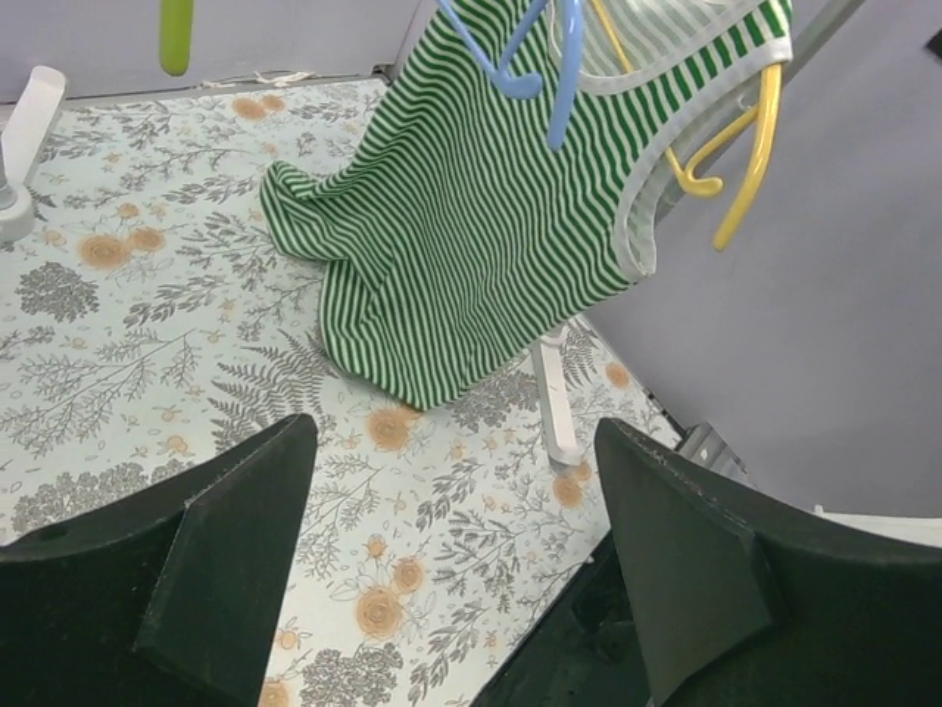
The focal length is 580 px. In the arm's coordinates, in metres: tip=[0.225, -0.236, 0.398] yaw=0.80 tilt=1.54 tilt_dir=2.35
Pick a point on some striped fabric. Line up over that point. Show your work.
Striped fabric: pixel (462, 236)
Going straight down, the gripper lands at: (206, 663)
Offset right in the picture ~ 0.110 m
Offset up in the picture ~ 0.332 m
Picture right, in the arm's axes = (cos(yaw), sin(yaw)) = (cos(0.80), sin(0.80)) = (0.697, 0.717)
Picture up, in the arm's axes = (-sin(yaw), cos(yaw)) = (-0.717, 0.697)
Move = offset right * picture right + offset up * picture up = 0.110 * (0.697, 0.717) + 0.332 * (-0.717, 0.697) = (-0.161, 0.310) m
Target = tip + move = (0.225, -0.236) + (-0.161, 0.310) = (0.064, 0.074) m
Length of the move = sqrt((-0.161)**2 + 0.310**2) = 0.349 m
Lined up to begin with (within 0.02 m)? 0.349 >= 0.02, so no
